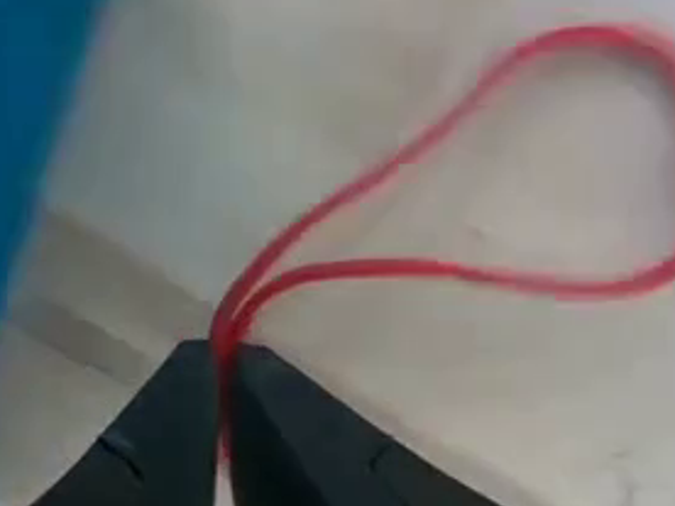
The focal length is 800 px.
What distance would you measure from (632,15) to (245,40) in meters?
0.051

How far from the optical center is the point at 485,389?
0.128m

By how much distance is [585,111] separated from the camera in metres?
0.117

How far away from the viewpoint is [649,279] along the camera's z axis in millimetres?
122

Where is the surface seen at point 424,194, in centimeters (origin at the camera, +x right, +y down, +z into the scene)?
(1.2, -0.9, 12.2)

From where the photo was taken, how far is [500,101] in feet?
0.387

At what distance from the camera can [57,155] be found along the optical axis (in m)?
0.126

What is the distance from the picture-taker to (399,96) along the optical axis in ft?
0.390

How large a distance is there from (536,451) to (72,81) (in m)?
0.092

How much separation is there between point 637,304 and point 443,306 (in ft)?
0.084

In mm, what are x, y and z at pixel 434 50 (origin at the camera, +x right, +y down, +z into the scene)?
(13, -28, 117)

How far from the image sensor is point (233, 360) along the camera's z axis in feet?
0.326

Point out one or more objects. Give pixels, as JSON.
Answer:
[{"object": "red rubber band", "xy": [556, 155]}]

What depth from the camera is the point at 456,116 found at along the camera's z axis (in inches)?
4.67

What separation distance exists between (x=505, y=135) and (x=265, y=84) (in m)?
0.035
